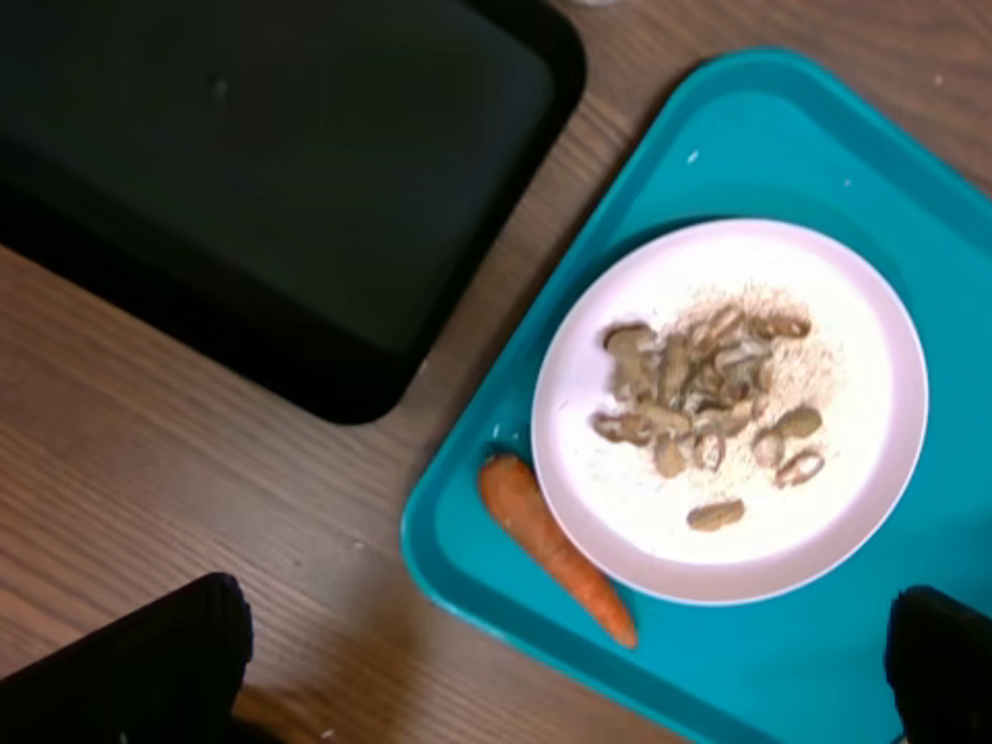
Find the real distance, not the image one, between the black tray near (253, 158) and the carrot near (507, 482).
Approximately 17.9 cm.
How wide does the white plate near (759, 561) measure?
I'd estimate 18.5 cm.
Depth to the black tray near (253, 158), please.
I'd estimate 28.7 cm.
